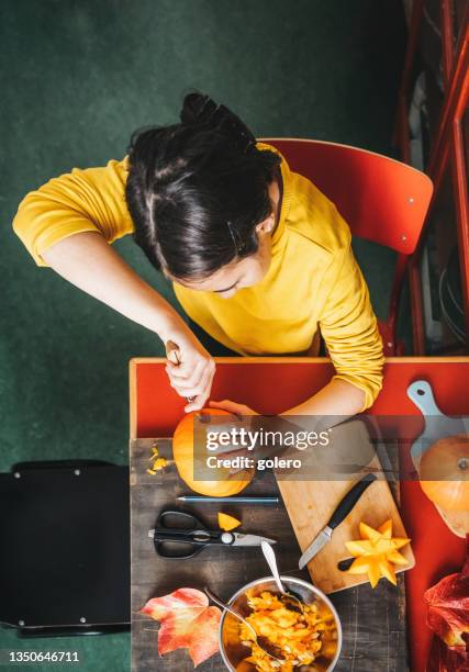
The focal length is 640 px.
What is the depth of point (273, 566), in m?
0.937
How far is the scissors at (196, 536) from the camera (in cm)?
100.0
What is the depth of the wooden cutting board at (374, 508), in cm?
101.0
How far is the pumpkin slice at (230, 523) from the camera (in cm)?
100.2
